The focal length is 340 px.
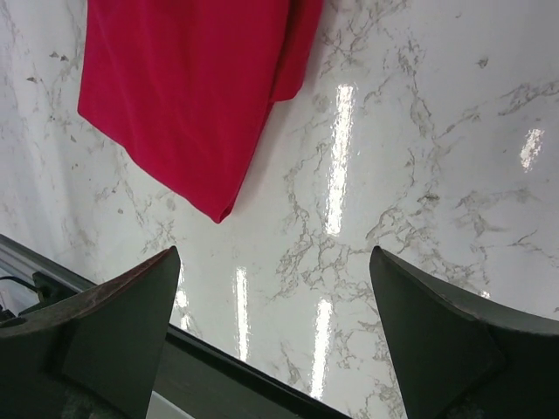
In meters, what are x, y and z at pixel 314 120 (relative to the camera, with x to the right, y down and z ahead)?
(0.026, -0.063, 0.242)

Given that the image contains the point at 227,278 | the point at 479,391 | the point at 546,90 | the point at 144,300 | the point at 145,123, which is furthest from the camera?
the point at 227,278

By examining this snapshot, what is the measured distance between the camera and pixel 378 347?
0.908ft

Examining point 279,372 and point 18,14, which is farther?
point 18,14

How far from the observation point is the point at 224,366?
0.402m

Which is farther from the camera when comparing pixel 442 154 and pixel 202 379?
pixel 202 379

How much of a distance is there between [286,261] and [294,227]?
0.114ft

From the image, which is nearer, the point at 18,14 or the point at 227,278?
the point at 227,278

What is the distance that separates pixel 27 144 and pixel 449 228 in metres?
0.532

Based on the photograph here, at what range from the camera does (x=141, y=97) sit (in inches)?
10.34

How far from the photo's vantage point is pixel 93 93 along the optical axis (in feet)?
0.999

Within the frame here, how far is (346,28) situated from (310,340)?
0.255 m

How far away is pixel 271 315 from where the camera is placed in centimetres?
33.0

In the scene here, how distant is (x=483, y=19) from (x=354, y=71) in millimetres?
72

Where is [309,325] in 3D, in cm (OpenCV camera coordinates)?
(2.9, 10.4, 30.8)

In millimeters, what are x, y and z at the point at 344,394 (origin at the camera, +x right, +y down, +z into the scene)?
(62, 171, 315)

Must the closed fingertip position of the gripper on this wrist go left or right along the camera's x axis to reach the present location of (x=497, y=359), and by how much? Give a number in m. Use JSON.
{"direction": "right", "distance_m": 0.044}

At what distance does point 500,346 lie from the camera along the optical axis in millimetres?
63

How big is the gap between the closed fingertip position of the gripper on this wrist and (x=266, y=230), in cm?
14.9

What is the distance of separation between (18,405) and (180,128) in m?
0.225

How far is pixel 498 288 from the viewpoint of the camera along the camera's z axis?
0.215 m

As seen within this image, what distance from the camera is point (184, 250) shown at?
0.366 m

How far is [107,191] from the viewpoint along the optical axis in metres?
0.405

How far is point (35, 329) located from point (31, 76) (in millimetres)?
461

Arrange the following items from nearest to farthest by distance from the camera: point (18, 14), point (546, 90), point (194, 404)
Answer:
point (546, 90) → point (18, 14) → point (194, 404)

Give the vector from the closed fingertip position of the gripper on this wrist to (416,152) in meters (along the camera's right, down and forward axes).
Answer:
(0.089, -0.057, 0.065)

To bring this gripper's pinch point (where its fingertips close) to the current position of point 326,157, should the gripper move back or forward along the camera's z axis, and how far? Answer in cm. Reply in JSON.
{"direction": "forward", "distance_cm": 9.7}
